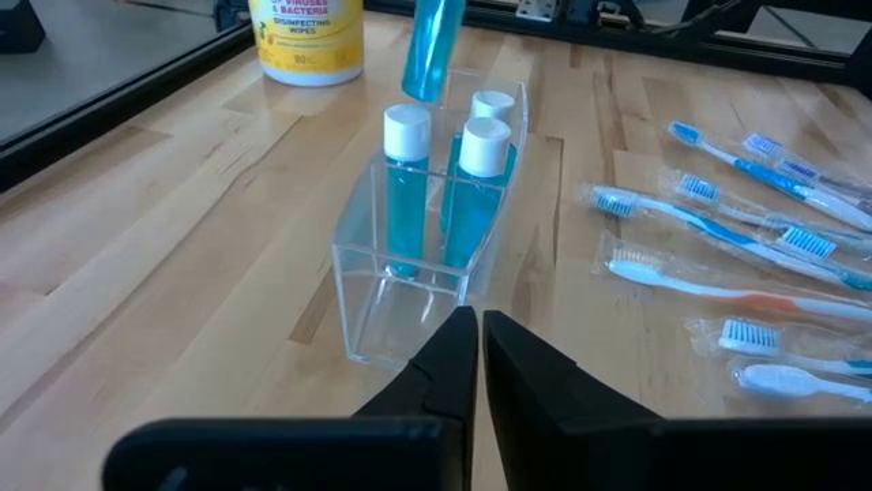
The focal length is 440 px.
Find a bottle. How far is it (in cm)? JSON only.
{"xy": [307, 29], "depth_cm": 39.6}
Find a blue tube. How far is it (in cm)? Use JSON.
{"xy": [443, 38], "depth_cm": 19.8}
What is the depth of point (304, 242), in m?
0.276
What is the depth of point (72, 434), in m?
0.182
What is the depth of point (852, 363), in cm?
23.4
